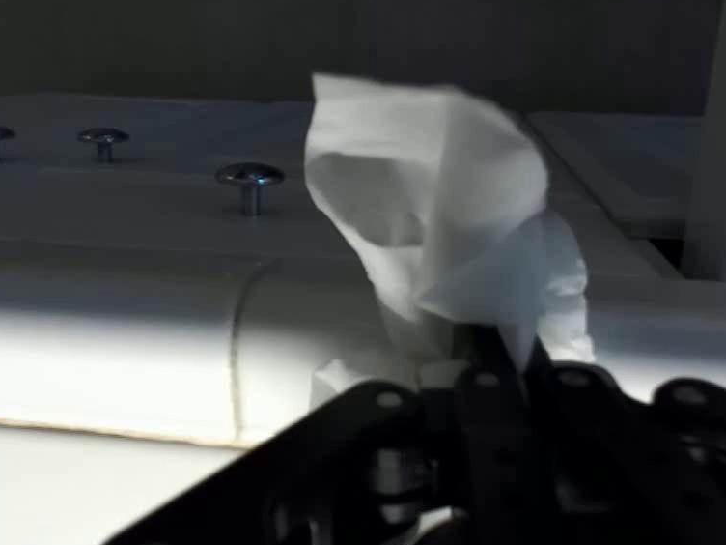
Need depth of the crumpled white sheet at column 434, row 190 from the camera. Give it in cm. 14.7cm
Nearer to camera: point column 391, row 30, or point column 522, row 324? Point column 522, row 324
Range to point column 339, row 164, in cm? 15.3cm
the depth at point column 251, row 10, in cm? 105.7cm
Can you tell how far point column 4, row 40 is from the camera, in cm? 110.1cm
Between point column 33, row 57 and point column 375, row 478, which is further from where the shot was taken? Point column 33, row 57
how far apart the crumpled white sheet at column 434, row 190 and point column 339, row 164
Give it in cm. 2.2cm
